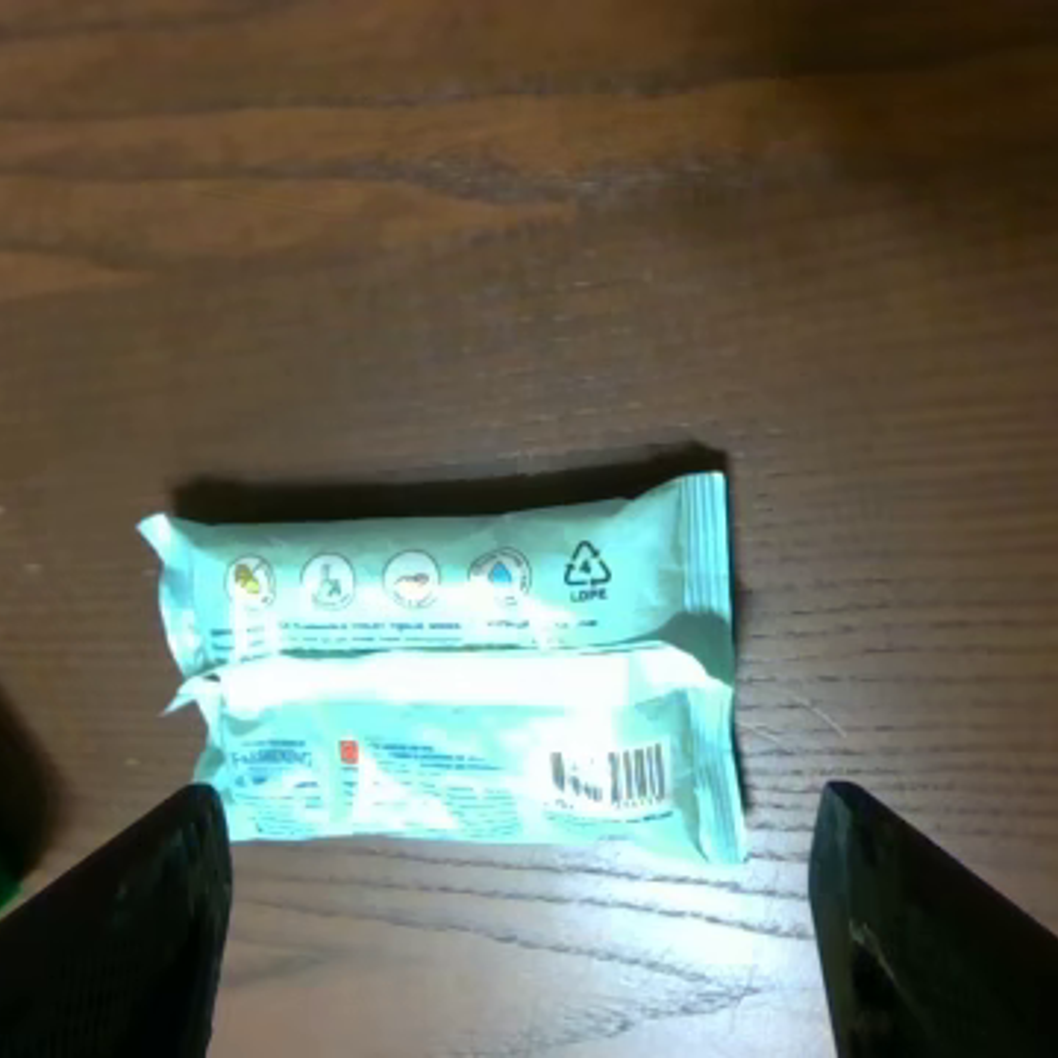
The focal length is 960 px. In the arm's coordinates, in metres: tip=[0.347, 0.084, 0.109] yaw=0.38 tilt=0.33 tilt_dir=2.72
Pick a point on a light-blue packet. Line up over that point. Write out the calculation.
Light-blue packet: pixel (462, 671)
Spot straight below the gripper: (631, 604)
Gap right in the image ~ -0.035 m
Gap up in the image ~ -0.017 m
Image right, in the arm's axes = (cos(yaw), sin(yaw)) = (cos(0.38), sin(0.38)) = (0.929, 0.371)
Image up, in the arm's axes = (-sin(yaw), cos(yaw)) = (-0.371, 0.929)
Move = gap right * image right + gap up * image up = -0.035 * (0.929, 0.371) + (-0.017) * (-0.371, 0.929) = (-0.026, -0.029) m
Goal = tip + move = (0.347, 0.084) + (-0.026, -0.029) = (0.321, 0.055) m
Distance to move = sqrt((-0.026)**2 + (-0.029)**2) = 0.039 m
Lined up before moving (within 0.02 m)? 0.039 >= 0.02, so no
